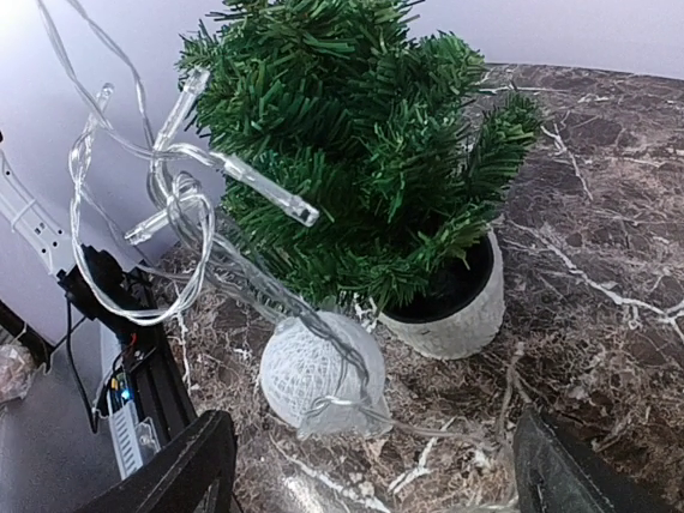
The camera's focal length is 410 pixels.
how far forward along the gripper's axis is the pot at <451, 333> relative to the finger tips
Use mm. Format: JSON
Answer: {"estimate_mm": 153}
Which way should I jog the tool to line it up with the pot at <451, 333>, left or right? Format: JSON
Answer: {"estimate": "right"}
